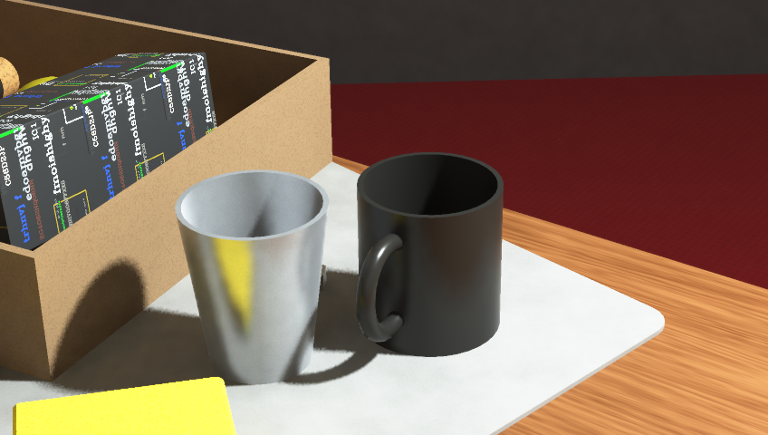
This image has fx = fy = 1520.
**Question:** Estimate the distance between the camera and the mug at 429,253.
A. 0.791 m B. 1.314 m
**Answer:** A

**Question:** Checking: how far is the cup at 255,275 from my camera right now?
A. 0.080 m B. 0.758 m C. 0.170 m D. 0.359 m
**Answer:** B

**Question:** Now determine: the spot at 682,48 or the spot at 510,236, which is farther from the camera?
A. the spot at 510,236 B. the spot at 682,48
**Answer:** B

**Question:** Is the spot at 110,424 out past 0.3 m from the camera?
A. No B. Yes
**Answer:** B

**Question:** Between the spot at 117,104 and the spot at 725,11, which is nearer the lens?
A. the spot at 117,104 B. the spot at 725,11
**Answer:** A

**Question:** Guess how far the spot at 499,283 is from the lens.
A. 0.470 m B. 0.266 m C. 0.832 m
**Answer:** C

